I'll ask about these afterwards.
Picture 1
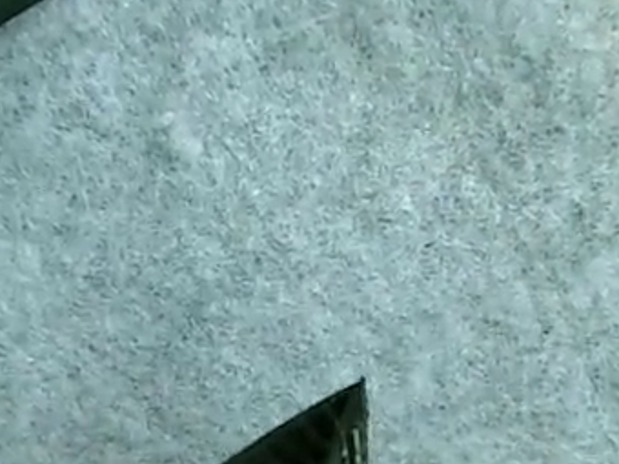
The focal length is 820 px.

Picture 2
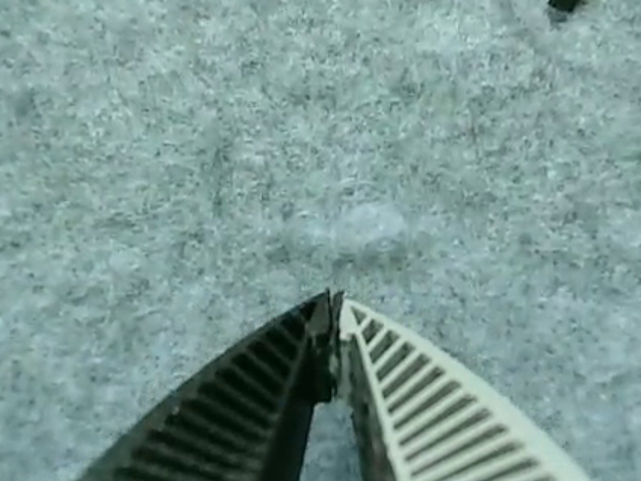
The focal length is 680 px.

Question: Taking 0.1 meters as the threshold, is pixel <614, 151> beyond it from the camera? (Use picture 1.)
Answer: yes

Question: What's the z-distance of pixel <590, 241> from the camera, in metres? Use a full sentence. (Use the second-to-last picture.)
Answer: From the look of it, pixel <590, 241> is 0.156 meters from the camera.

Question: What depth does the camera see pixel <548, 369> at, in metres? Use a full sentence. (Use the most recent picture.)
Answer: The camera sees pixel <548, 369> at a depth of 0.132 meters.

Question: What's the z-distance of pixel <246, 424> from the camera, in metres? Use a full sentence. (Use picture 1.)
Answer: The z-distance from the camera to pixel <246, 424> is 0.188 meters.

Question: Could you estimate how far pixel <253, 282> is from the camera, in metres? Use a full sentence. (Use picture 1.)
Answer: From the look of it, pixel <253, 282> is 0.172 meters from the camera.

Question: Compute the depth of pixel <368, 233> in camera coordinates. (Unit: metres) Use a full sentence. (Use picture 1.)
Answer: Measured from the camera, pixel <368, 233> is 0.163 meters away.

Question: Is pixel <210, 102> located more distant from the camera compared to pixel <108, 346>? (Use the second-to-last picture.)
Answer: no

